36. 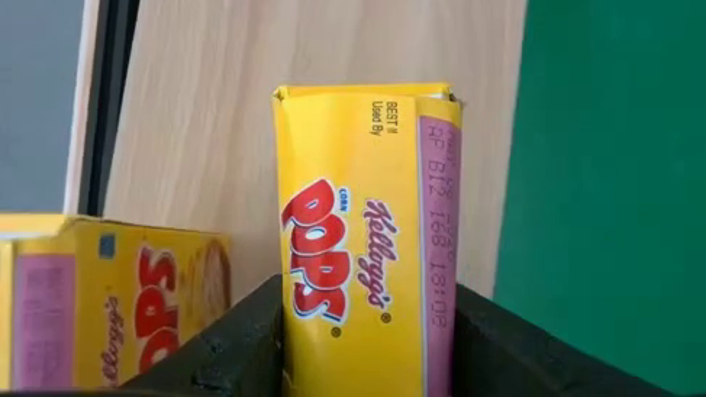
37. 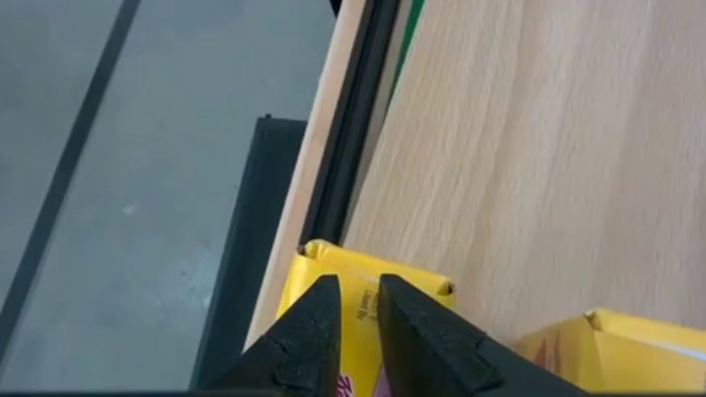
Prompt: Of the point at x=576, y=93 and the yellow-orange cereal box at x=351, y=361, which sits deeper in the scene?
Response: the point at x=576, y=93

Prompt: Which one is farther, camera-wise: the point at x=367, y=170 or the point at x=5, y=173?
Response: the point at x=5, y=173

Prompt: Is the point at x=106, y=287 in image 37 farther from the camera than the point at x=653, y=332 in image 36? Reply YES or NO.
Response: YES

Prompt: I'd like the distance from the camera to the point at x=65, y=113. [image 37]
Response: ~1.437 metres

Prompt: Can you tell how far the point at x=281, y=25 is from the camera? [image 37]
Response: ~1.380 metres

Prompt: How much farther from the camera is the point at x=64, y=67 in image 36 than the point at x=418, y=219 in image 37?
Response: 0.912 metres

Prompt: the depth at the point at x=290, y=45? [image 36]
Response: ~0.238 metres

